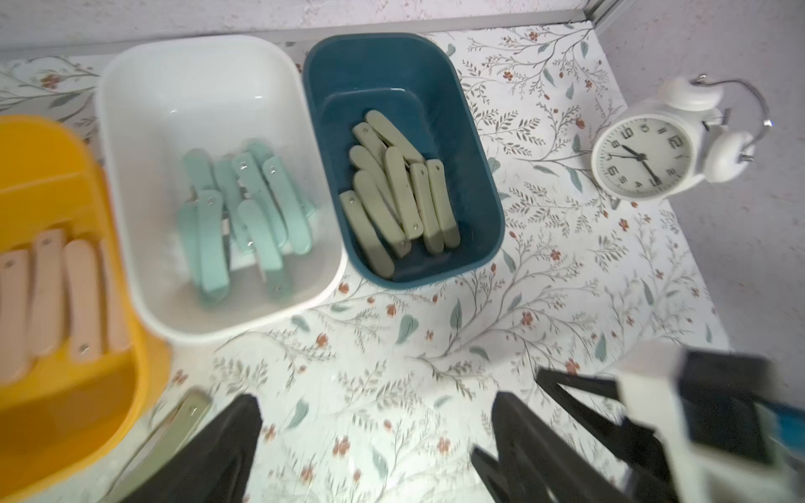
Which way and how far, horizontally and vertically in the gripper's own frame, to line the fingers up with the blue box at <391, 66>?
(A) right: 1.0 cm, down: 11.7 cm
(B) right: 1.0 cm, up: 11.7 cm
B
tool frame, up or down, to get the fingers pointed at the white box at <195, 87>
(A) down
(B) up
B
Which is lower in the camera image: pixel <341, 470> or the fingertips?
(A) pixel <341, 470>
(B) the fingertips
A
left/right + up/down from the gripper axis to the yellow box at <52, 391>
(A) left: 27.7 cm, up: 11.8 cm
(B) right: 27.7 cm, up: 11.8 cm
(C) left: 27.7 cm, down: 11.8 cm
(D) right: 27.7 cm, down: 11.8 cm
C
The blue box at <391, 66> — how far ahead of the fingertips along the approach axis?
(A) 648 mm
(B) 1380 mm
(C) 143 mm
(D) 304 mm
D
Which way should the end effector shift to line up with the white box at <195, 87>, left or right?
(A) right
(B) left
B
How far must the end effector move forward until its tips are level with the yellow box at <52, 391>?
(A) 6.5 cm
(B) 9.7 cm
B
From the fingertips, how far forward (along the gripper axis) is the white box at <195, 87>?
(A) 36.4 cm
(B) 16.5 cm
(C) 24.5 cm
C
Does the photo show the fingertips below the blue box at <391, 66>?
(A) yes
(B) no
A
